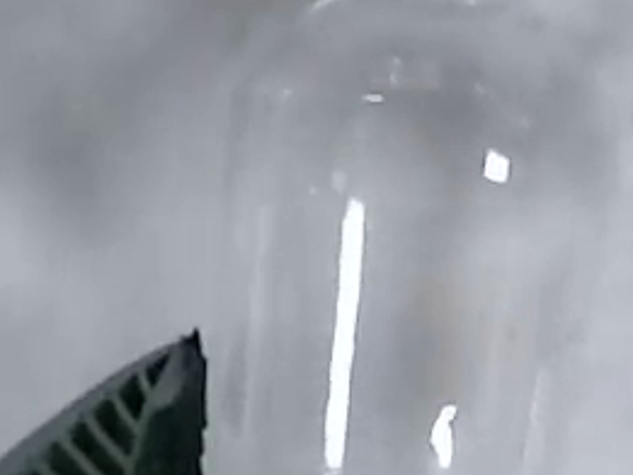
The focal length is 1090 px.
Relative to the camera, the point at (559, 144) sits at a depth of 147 mm.
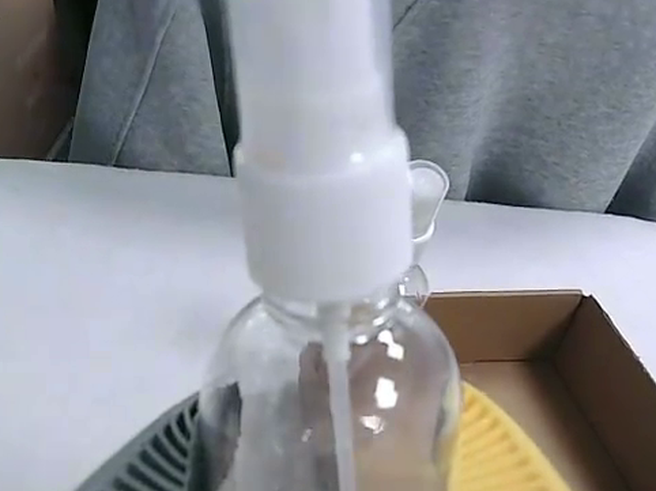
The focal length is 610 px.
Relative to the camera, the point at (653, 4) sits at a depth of 413 mm.
